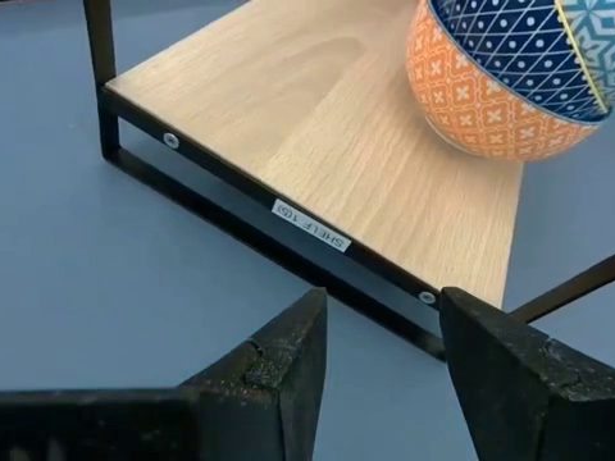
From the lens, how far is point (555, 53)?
15.5 cm

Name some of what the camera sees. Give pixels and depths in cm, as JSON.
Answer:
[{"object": "board", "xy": [319, 142], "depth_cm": 20.2}]

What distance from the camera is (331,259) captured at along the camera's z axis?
0.22 meters

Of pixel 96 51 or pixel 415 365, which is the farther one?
pixel 415 365

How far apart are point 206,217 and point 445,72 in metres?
0.14

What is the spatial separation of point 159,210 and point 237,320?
6.8 centimetres

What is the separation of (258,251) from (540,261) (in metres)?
0.20

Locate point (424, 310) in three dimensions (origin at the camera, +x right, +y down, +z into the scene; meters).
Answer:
(0.064, 0.043, 0.219)

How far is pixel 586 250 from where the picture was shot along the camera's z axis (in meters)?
0.31

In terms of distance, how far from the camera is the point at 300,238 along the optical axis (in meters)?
0.22

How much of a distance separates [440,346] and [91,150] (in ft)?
0.67

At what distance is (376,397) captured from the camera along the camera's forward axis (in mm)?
186

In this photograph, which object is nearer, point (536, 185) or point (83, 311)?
point (83, 311)

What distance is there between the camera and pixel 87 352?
6.48 inches

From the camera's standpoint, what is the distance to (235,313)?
0.630 feet

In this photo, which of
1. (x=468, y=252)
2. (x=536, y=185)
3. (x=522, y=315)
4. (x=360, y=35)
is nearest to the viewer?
(x=522, y=315)

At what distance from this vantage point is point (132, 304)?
7.11 inches

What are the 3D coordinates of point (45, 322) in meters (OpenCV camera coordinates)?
(-0.099, 0.035, 0.167)
